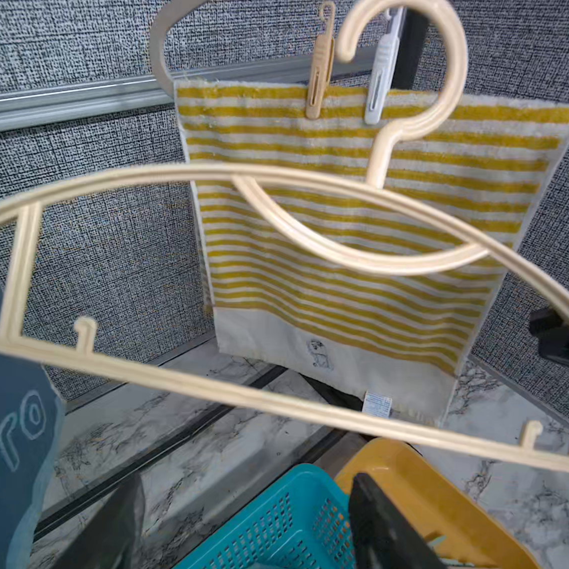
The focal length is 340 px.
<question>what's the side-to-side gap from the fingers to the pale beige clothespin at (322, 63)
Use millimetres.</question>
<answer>67 millimetres right.</answer>
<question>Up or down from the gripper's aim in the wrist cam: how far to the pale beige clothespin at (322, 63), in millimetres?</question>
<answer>125 millimetres up.</answer>
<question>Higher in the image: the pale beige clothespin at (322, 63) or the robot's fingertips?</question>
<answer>The pale beige clothespin at (322, 63).</answer>
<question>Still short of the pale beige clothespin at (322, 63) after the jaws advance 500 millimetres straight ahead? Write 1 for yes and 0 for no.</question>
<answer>0</answer>
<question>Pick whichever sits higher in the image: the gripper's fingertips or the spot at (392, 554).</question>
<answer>The gripper's fingertips.</answer>
